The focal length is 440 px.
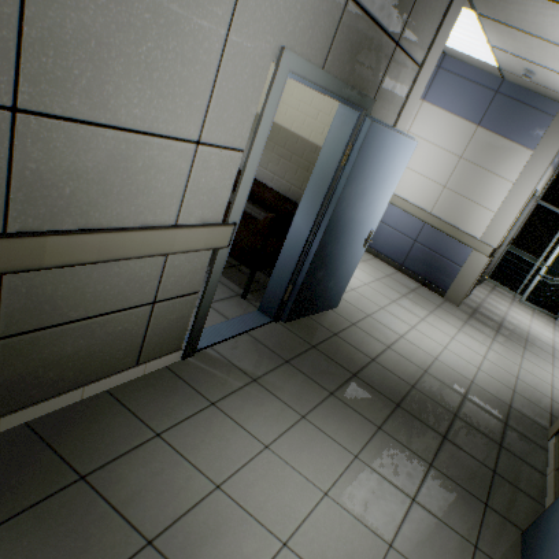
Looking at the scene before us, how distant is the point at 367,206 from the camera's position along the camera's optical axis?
176 inches

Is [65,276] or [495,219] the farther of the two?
[495,219]

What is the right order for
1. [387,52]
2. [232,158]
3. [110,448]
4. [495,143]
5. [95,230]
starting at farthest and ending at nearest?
1. [495,143]
2. [387,52]
3. [232,158]
4. [110,448]
5. [95,230]

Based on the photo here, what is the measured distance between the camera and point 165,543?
2059 millimetres

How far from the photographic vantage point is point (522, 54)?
5.02 metres

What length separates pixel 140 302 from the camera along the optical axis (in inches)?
108

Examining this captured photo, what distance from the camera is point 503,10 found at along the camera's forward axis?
4.08m

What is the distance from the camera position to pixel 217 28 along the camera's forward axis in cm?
223

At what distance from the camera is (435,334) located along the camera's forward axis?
5.82 m

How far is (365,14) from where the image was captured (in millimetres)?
3092

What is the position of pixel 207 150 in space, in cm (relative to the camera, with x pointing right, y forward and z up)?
(-38, 256, 68)

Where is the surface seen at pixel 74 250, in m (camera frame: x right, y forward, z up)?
(-0.92, 2.13, 0.12)

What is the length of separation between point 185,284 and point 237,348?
3.34 ft

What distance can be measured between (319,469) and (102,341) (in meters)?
1.61

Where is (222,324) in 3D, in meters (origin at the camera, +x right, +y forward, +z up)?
(-0.50, 4.04, -0.43)

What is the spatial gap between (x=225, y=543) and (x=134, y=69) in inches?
88.2

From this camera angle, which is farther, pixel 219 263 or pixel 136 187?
pixel 219 263

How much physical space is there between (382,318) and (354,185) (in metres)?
2.20

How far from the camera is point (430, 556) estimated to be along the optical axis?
2.47 meters

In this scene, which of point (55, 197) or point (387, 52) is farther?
point (387, 52)

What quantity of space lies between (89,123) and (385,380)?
334 cm

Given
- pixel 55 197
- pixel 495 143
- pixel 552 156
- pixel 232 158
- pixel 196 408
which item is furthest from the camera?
pixel 495 143

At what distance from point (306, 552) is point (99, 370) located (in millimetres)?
1635
